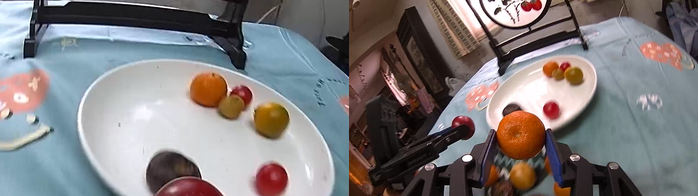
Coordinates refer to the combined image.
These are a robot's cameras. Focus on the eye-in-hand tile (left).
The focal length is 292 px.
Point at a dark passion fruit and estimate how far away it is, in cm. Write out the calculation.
Position in the image: (170, 168)
Edge pixels: (145, 177), (191, 160)
Span in pixels = sqrt((191 - 145)**2 + (177 - 160)**2) = 49 px
Actual span ~ 4.0 cm
Distance = focal length * actual span / span in pixels = 292 * 4.0 / 49 = 23.8 cm
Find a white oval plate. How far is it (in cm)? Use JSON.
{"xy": [115, 118], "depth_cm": 28.9}
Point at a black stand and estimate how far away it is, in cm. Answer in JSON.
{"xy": [141, 18], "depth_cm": 45.7}
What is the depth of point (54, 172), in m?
0.226
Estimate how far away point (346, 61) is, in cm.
113.8
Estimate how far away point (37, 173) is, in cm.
21.9
